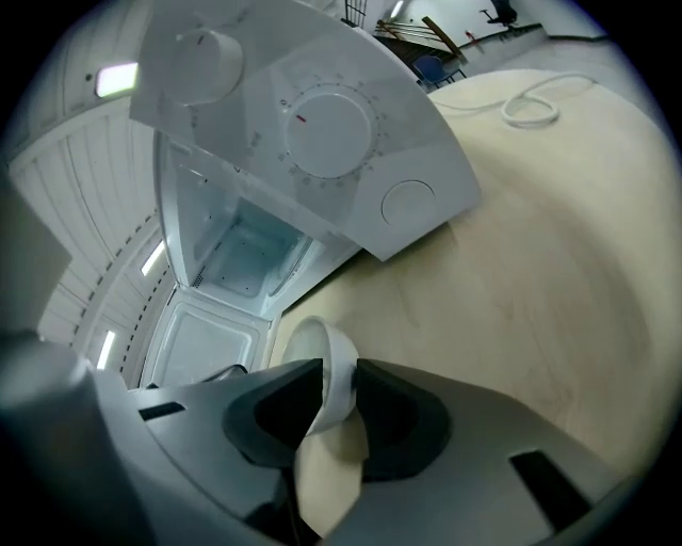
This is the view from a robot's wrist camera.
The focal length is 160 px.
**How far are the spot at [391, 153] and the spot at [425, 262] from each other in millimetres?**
87 mm.

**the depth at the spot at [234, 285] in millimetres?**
358 mm.

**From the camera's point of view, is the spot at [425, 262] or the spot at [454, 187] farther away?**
The spot at [425, 262].

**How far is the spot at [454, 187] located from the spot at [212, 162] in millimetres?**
186 mm.

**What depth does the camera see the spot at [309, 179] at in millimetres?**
88 mm.

